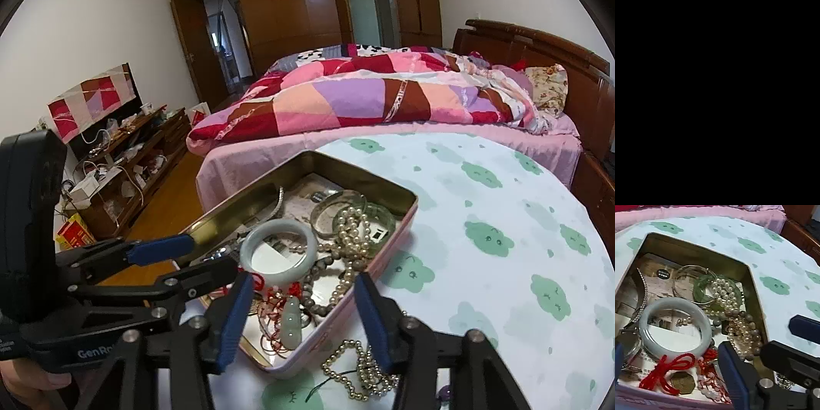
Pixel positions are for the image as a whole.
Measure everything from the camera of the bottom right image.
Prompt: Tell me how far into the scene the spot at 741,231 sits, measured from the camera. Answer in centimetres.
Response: 44 cm.

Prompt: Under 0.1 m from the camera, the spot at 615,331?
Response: No.

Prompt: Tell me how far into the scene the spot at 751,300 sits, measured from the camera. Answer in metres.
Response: 0.24 m.

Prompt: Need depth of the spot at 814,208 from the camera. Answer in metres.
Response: 1.33 m.

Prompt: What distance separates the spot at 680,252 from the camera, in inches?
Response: 10 in.

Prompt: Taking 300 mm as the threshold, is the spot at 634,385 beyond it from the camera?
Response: No.

